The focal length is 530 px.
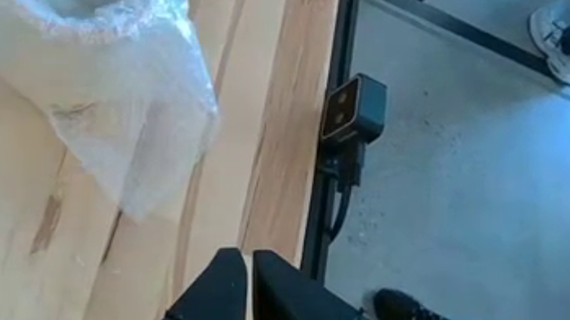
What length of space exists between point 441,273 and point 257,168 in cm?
120.6

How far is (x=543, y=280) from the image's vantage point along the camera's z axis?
164.3 cm

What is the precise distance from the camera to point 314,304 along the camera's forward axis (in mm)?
79

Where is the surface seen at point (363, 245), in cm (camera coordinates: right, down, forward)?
(19.7, 22.4, 141.2)

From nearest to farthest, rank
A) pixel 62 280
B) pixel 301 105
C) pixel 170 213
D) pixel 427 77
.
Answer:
1. pixel 62 280
2. pixel 170 213
3. pixel 301 105
4. pixel 427 77

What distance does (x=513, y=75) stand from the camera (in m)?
1.94

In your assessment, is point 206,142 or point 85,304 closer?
point 85,304

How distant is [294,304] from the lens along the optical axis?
0.08 m

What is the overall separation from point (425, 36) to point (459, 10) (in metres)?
0.22

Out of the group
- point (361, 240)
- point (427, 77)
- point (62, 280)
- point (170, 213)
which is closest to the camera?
point (62, 280)

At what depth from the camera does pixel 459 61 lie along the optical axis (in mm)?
1845

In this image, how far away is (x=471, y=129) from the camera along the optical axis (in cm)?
174.5

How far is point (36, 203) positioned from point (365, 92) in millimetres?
247

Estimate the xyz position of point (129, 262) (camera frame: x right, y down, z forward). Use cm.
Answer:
(-10.2, 6.7, 33.5)

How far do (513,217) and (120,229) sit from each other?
5.124ft

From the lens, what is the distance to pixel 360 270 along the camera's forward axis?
1.38 meters

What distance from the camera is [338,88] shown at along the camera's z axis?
0.43 metres

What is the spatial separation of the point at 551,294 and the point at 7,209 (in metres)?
1.66

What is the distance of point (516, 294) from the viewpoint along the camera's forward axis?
1.58m

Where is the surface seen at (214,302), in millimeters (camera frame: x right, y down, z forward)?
(-10, 21, 76)

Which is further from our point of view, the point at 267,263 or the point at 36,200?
the point at 36,200

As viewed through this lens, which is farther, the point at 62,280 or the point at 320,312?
the point at 62,280

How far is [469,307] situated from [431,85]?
0.68 metres
